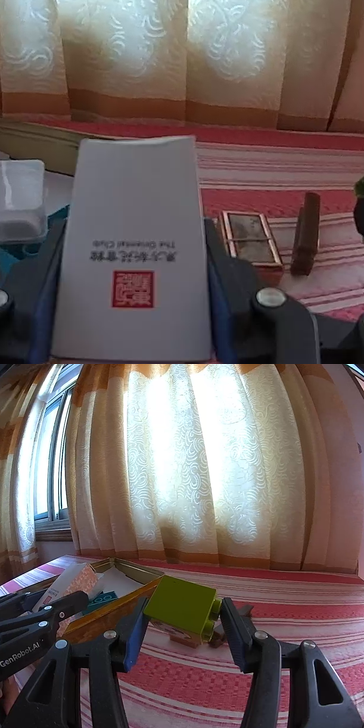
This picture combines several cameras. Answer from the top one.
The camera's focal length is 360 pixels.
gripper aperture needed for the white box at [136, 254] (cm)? 4.0 centimetres.
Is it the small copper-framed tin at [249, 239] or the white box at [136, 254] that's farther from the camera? The small copper-framed tin.
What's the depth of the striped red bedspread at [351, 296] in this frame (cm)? 21.8 centimetres.
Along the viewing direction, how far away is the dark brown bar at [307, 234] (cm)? 25.5 centimetres.
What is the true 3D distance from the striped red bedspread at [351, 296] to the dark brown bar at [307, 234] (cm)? 6.3 centimetres.
